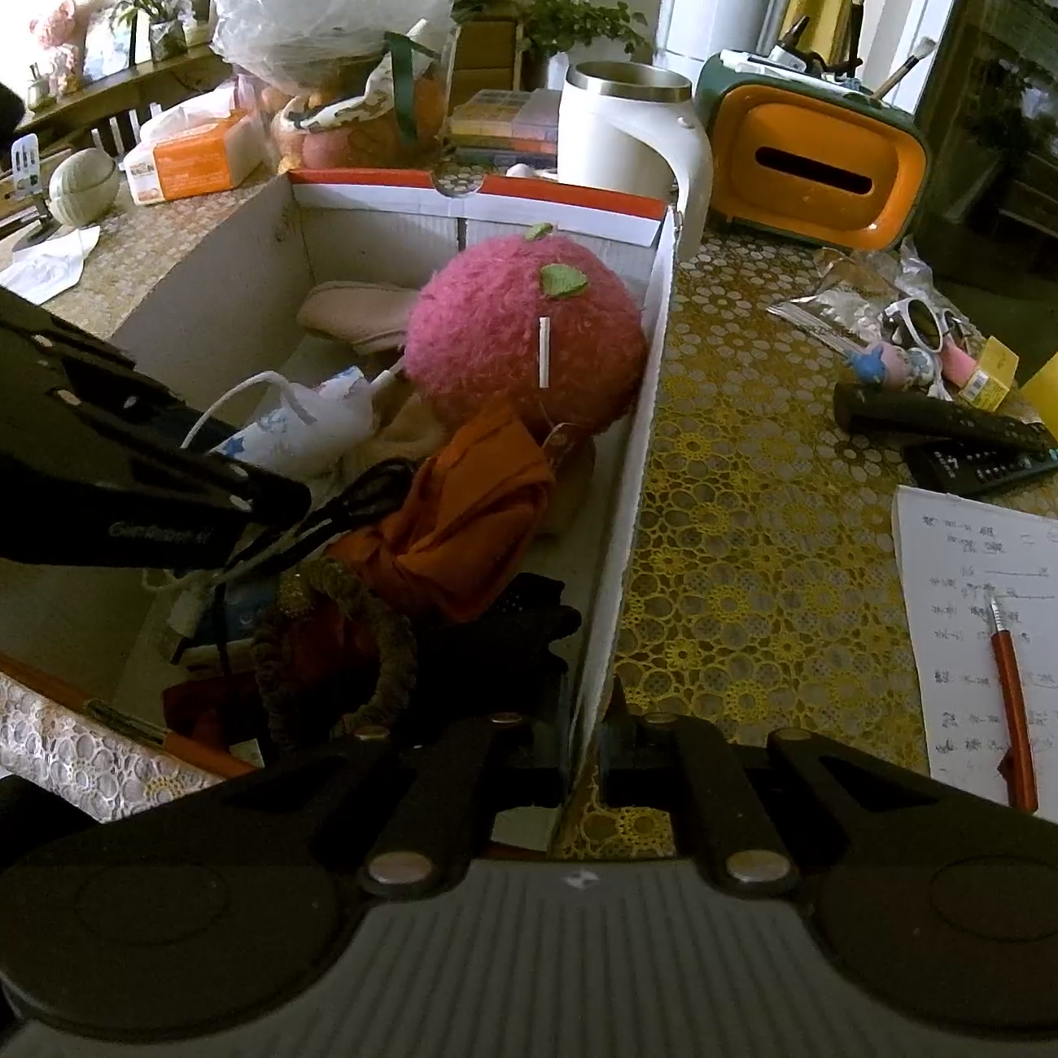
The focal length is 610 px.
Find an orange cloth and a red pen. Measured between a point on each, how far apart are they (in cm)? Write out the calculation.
Orange cloth: pixel (452, 548), depth ≈ 20.0 cm
Red pen: pixel (1017, 762), depth ≈ 22.7 cm
Difference in the image plane ≈ 27.7 cm
Depth difference = 22.7 − 20.0 = 2.7 cm
Total distance = √(difference in the image plane² + depth difference²) = √(27.7² + 2.7²) = 27.8 cm
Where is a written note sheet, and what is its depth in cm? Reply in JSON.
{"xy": [959, 548], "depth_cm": 29.7}
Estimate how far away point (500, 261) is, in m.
0.209
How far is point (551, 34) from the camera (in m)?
1.190
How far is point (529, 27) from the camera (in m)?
1.171
